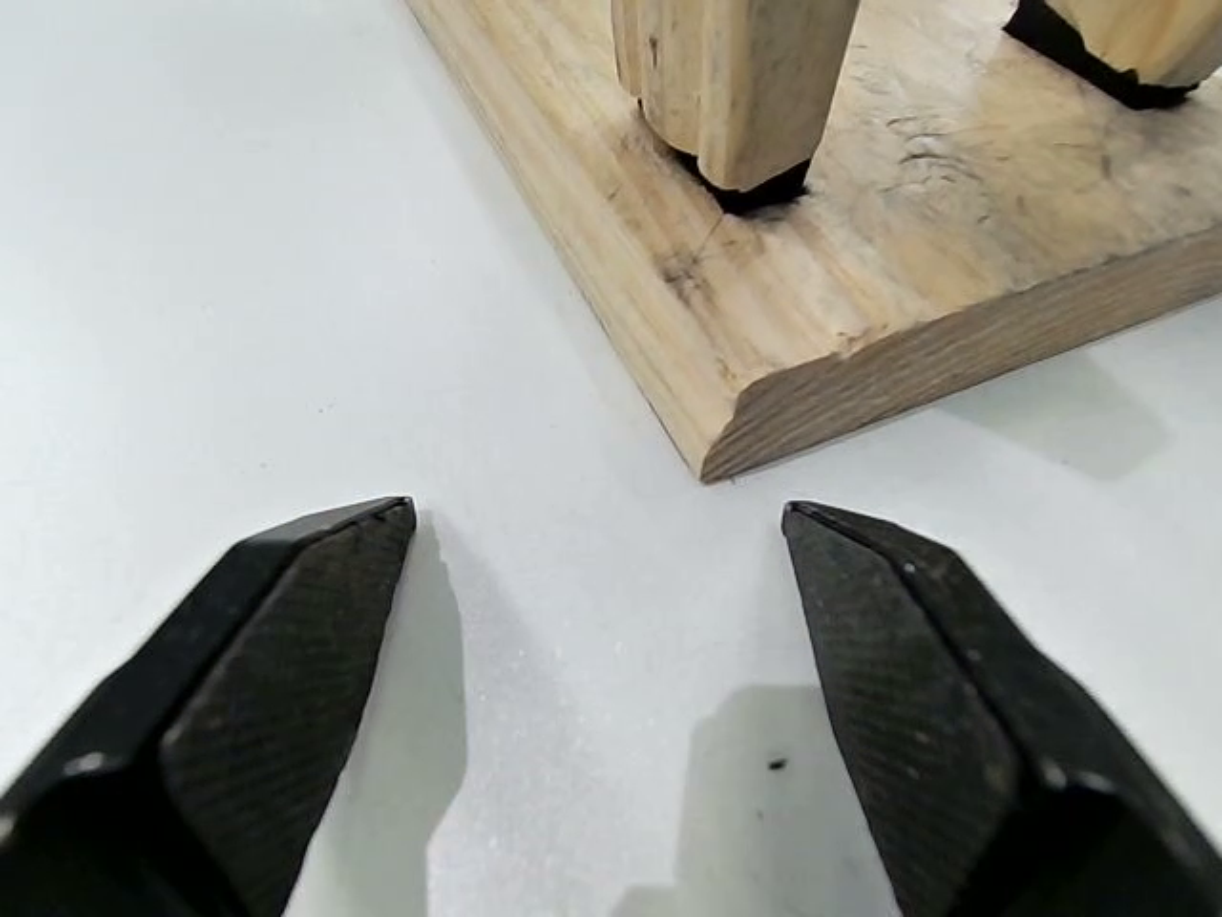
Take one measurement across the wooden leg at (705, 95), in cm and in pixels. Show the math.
True span ≈ 3.3 cm
Opposite edges: (636, 95), (831, 95)
Span in pixels = 831 − 636 = 195 px
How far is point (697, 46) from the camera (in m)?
0.085
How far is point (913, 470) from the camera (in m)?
0.116
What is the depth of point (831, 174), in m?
0.108
